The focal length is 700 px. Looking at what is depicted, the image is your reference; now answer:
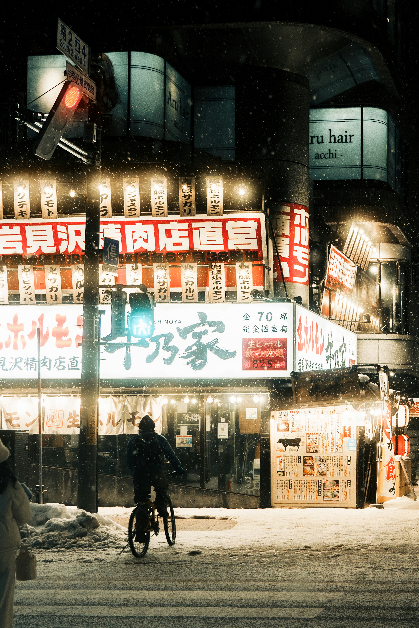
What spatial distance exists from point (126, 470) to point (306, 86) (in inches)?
472

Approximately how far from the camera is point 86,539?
11.5 m

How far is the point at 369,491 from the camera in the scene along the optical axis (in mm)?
16531

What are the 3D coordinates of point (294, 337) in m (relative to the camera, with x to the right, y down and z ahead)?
(1.98, 0.55, 16.38)

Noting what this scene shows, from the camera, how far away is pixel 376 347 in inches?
1177

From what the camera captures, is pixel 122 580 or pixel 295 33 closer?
pixel 122 580

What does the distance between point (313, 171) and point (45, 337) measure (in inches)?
522

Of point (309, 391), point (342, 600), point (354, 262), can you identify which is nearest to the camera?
point (342, 600)

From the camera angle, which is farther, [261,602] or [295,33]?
[295,33]

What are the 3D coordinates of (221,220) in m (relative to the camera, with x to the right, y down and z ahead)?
(0.30, -2.37, 17.67)

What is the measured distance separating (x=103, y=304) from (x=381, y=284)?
1823cm

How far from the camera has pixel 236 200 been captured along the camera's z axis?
59.1 feet

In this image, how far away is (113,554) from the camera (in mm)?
11000

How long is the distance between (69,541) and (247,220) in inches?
365

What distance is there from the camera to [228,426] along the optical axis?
1712cm

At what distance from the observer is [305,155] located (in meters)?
20.2

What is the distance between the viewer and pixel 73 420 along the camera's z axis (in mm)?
17422

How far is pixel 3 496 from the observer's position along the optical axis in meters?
5.80

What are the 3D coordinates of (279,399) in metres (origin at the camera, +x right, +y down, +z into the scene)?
(1.67, 2.04, 16.69)

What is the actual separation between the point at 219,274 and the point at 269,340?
239 centimetres

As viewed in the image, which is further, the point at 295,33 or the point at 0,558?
the point at 295,33

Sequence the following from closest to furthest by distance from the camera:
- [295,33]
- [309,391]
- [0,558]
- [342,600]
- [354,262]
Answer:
[0,558]
[342,600]
[309,391]
[295,33]
[354,262]

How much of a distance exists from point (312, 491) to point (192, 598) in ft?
29.4
